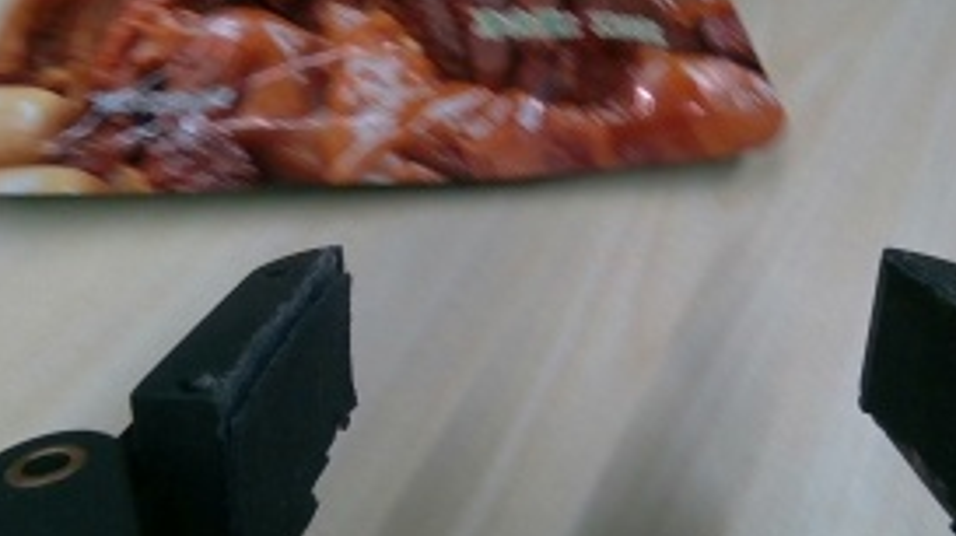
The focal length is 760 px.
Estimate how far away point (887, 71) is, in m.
0.184
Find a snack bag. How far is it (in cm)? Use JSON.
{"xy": [453, 26], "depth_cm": 16.0}
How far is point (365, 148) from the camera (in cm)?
14.8
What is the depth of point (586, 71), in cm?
16.0
